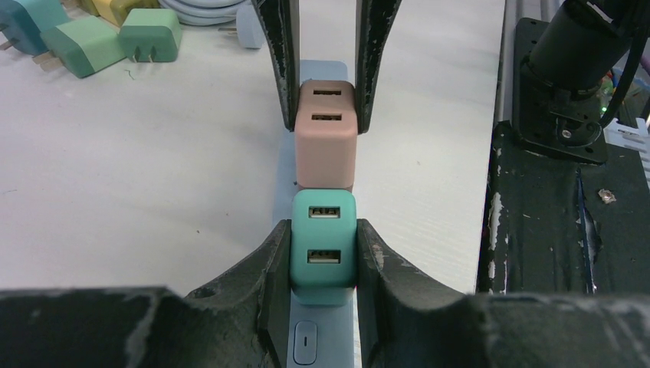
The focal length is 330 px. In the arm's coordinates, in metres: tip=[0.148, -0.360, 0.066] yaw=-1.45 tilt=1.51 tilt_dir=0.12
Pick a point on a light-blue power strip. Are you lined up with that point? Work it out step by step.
Light-blue power strip: pixel (321, 345)
Going straight down, the gripper lands at: (325, 226)
Offset right in the image ≈ -0.001 m
Offset up in the image ≈ -0.045 m
Image right, in the arm's axes = (cos(yaw), sin(yaw)) = (cos(-1.45), sin(-1.45)) = (0.121, -0.993)
Image up, in the arm's axes = (-sin(yaw), cos(yaw)) = (0.993, 0.121)
Move = offset right × image right + offset up × image up = -0.001 × (0.121, -0.993) + (-0.045) × (0.993, 0.121) = (-0.045, -0.004) m
Target = tip + move = (0.148, -0.360) + (-0.045, -0.004) = (0.103, -0.364) m
Length of the move = √((-0.045)² + (-0.004)²) = 0.045 m
Lined up (within 0.02 m)? 0.045 ≥ 0.02, so no
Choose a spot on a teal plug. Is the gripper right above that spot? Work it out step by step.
Teal plug: pixel (323, 221)
Going straight down, the gripper lands at: (325, 226)
Offset right in the image ≈ -0.001 m
Offset up in the image ≈ -0.009 m
Image right, in the arm's axes = (cos(yaw), sin(yaw)) = (cos(-1.45), sin(-1.45)) = (0.121, -0.993)
Image up, in the arm's axes = (-sin(yaw), cos(yaw)) = (0.993, 0.121)
Move = offset right × image right + offset up × image up = -0.001 × (0.121, -0.993) + (-0.009) × (0.993, 0.121) = (-0.009, 0.000) m
Target = tip + move = (0.148, -0.360) + (-0.009, 0.000) = (0.139, -0.360) m
Length of the move = √((-0.009)² + 0.000²) = 0.009 m
Lined up (within 0.02 m)? 0.009 < 0.02, so yes
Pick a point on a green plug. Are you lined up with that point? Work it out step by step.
Green plug: pixel (82, 42)
Going straight down, the gripper lands at: (325, 226)
Offset right in the image ≈ -0.193 m
Offset up in the image ≈ 0.176 m
Image right, in the arm's axes = (cos(yaw), sin(yaw)) = (cos(-1.45), sin(-1.45)) = (0.121, -0.993)
Image up, in the arm's axes = (-sin(yaw), cos(yaw)) = (0.993, 0.121)
Move = offset right × image right + offset up × image up = -0.193 × (0.121, -0.993) + 0.176 × (0.993, 0.121) = (0.151, 0.213) m
Target = tip + move = (0.148, -0.360) + (0.151, 0.213) = (0.299, -0.147) m
Length of the move = √(0.151² + 0.213²) = 0.261 m
Lined up (within 0.02 m)? 0.261 ≥ 0.02, so no
